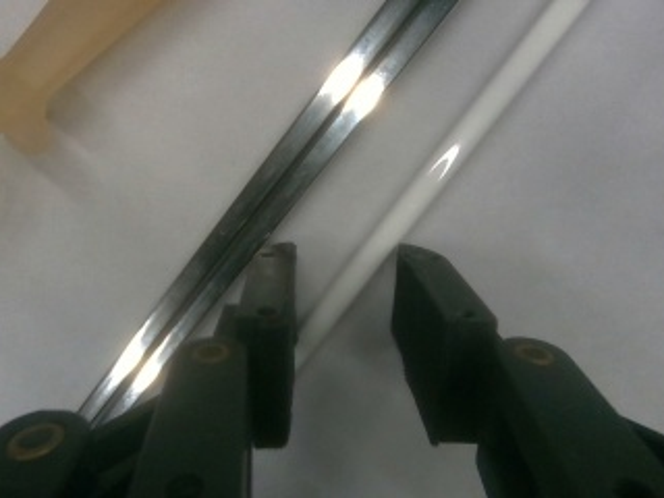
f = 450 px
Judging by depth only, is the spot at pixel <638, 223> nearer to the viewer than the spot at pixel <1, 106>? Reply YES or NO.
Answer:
NO
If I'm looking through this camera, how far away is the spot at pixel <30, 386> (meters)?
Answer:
0.108 meters
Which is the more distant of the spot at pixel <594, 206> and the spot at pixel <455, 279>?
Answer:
The spot at pixel <594, 206>
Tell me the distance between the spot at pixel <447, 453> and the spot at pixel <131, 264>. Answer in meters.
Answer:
0.091 meters
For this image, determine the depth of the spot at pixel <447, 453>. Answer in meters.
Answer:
0.115 meters
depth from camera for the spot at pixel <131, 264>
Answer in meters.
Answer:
0.107 meters
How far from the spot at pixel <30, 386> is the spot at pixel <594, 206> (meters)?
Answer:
0.146 meters
